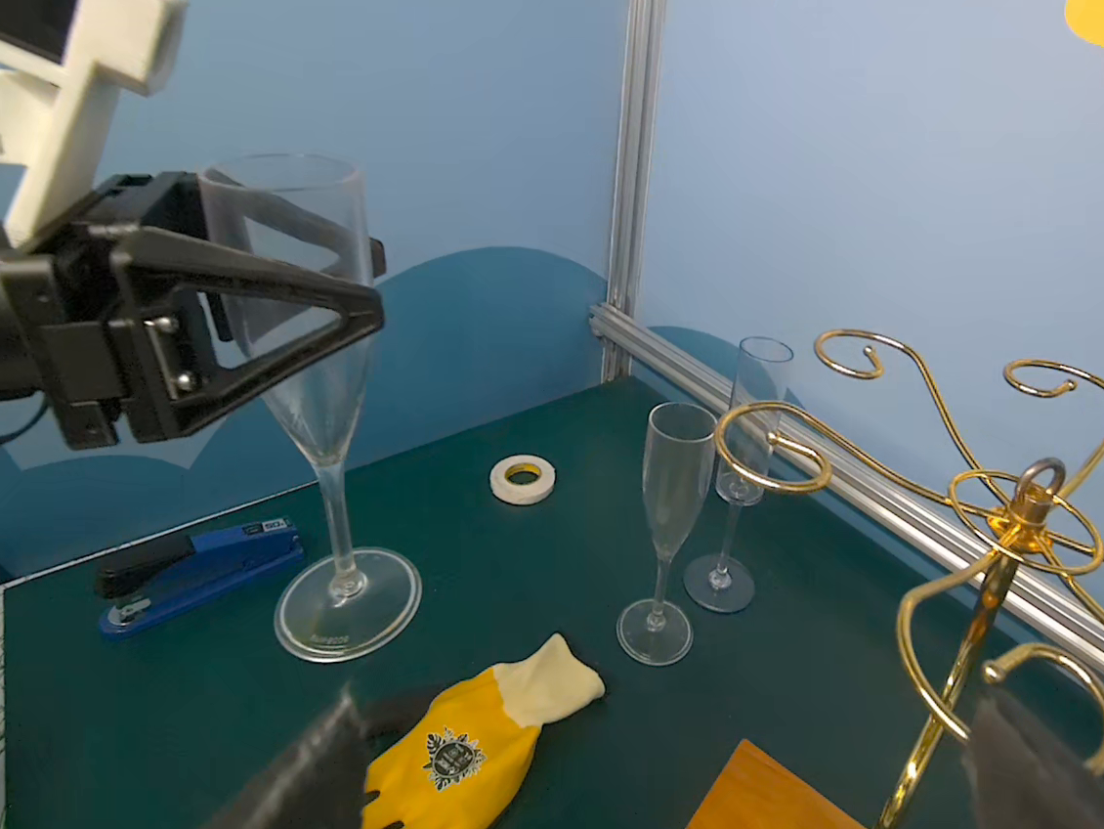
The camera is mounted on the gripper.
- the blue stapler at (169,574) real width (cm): 6.2
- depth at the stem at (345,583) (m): 0.582
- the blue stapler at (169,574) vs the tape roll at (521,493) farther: tape roll
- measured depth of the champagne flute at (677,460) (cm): 49.8
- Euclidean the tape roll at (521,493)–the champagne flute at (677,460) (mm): 314
